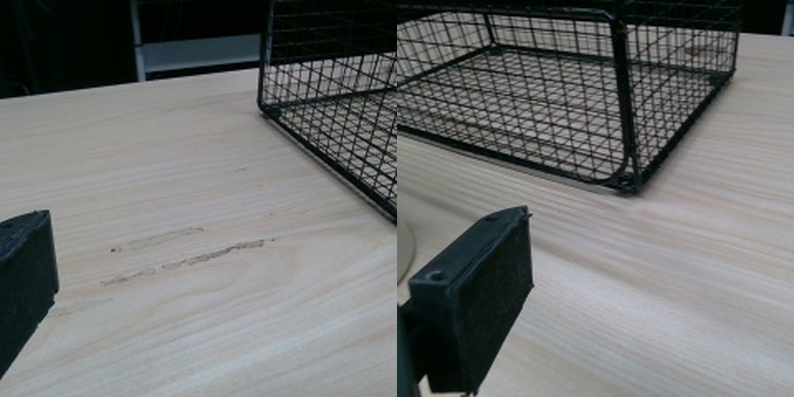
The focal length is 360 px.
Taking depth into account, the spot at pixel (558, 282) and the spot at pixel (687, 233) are 7 cm apart.
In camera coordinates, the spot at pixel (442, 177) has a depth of 27 cm.
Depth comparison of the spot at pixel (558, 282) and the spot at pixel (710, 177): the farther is the spot at pixel (710, 177).
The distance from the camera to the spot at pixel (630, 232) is 20 cm.
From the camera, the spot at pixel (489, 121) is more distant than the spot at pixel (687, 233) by 14 cm.
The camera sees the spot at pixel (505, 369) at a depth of 15 cm.
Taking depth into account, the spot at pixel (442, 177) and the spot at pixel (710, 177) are 19 cm apart.
